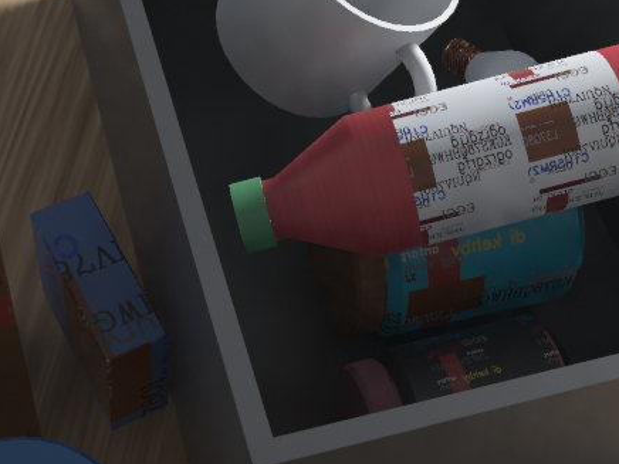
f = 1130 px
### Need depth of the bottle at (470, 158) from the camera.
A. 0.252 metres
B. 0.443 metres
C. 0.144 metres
B. 0.443 metres

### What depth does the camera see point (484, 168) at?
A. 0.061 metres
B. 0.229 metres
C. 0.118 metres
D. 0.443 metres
D. 0.443 metres

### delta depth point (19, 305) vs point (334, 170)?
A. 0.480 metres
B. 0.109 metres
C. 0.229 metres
B. 0.109 metres

